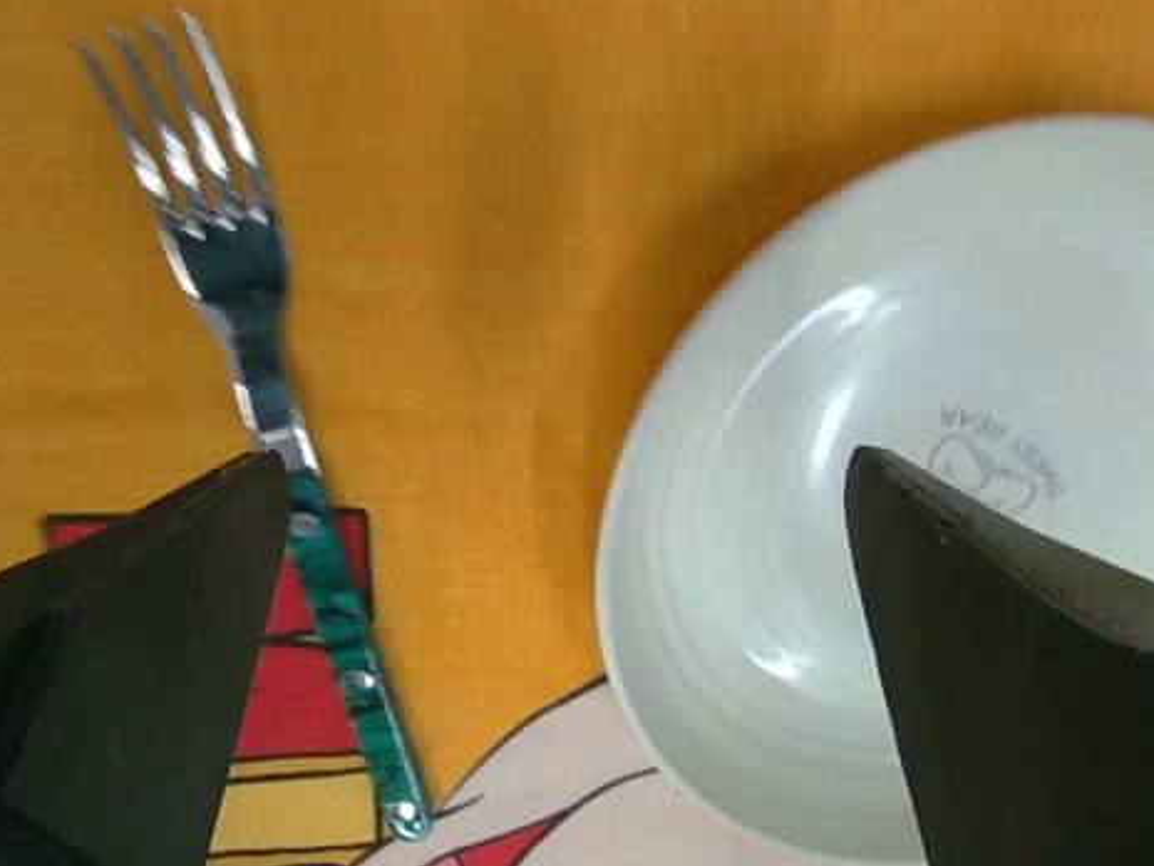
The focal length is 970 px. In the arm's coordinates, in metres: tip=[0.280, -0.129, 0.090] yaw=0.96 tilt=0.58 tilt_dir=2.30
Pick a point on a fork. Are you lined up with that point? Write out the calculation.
Fork: pixel (222, 232)
Spot straight below the gripper: (517, 336)
Offset right in the image ≈ -0.062 m
Offset up in the image ≈ 0.026 m
Image right, in the arm's axes = (cos(yaw), sin(yaw)) = (cos(0.96), sin(0.96)) = (0.574, 0.819)
Image up, in the arm's axes = (-sin(yaw), cos(yaw)) = (-0.819, 0.574)
Move = offset right * image right + offset up * image up = -0.062 * (0.574, 0.819) + 0.026 * (-0.819, 0.574) = (-0.057, -0.036) m
Goal = tip + move = (0.280, -0.129) + (-0.057, -0.036) = (0.223, -0.165) m
Length of the move = sqrt((-0.057)^2 + (-0.036)^2) = 0.067 m
Lined up (within 0.02 m)? 0.067 >= 0.02, so no
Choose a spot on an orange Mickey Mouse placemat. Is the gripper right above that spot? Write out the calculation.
Orange Mickey Mouse placemat: pixel (562, 21)
Spot straight below the gripper: (517, 336)
Offset right in the image ≈ 0.011 m
Offset up in the image ≈ 0.068 m
Image right, in the arm's axes = (cos(yaw), sin(yaw)) = (cos(0.96), sin(0.96)) = (0.574, 0.819)
Image up, in the arm's axes = (-sin(yaw), cos(yaw)) = (-0.819, 0.574)
Move = offset right * image right + offset up * image up = 0.011 * (0.574, 0.819) + 0.068 * (-0.819, 0.574) = (-0.049, 0.048) m
Goal = tip + move = (0.280, -0.129) + (-0.049, 0.048) = (0.231, -0.081) m
Length of the move = sqrt((-0.049)^2 + 0.048^2) = 0.069 m
Lined up (within 0.02 m)? 0.069 >= 0.02, so no
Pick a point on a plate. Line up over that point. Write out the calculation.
Plate: pixel (1075, 313)
Spot straight below the gripper: (517, 336)
Offset right in the image ≈ 0.133 m
Offset up in the image ≈ 0.002 m
Image right, in the arm's axes = (cos(yaw), sin(yaw)) = (cos(0.96), sin(0.96)) = (0.574, 0.819)
Image up, in the arm's axes = (-sin(yaw), cos(yaw)) = (-0.819, 0.574)
Move = offset right * image right + offset up * image up = 0.133 * (0.574, 0.819) + 0.002 * (-0.819, 0.574) = (0.075, 0.110) m
Goal = tip + move = (0.280, -0.129) + (0.075, 0.110) = (0.355, -0.019) m
Length of the move = sqrt(0.075^2 + 0.110^2) = 0.133 m
Lined up before the move (within 0.02 m)? 0.133 >= 0.02, so no
